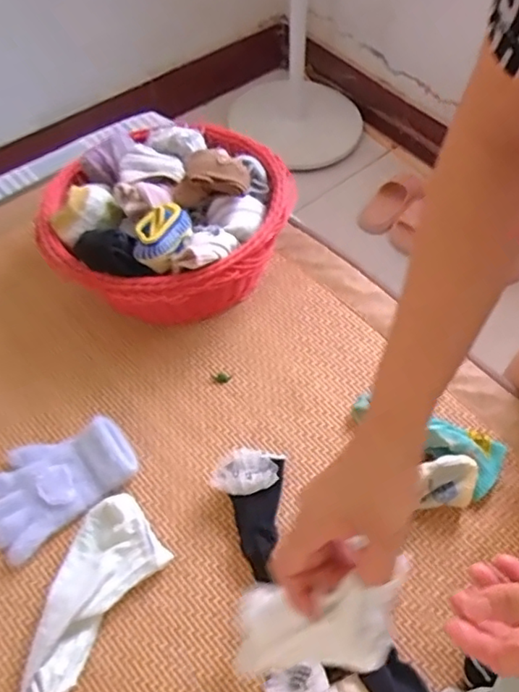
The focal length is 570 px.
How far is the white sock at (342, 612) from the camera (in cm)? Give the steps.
Opposite edges: (238, 613), (406, 577)
Physical span ≈ 12.3 cm
Apparent span = √((406 − 238)² + (613 − 577)²) = 172 px
Depth = focal length × physical span ÷ apparent span = 570 × 12.3 ÷ 172 = 40.8 cm
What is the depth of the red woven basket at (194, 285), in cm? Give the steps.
Opposite edges: (35, 217), (289, 217)
Physical span ≈ 29.9 cm
Apparent span = 289 − 35 = 254 px
Depth = focal length × physical span ÷ apparent span = 570 × 29.9 ÷ 254 = 67.1 cm
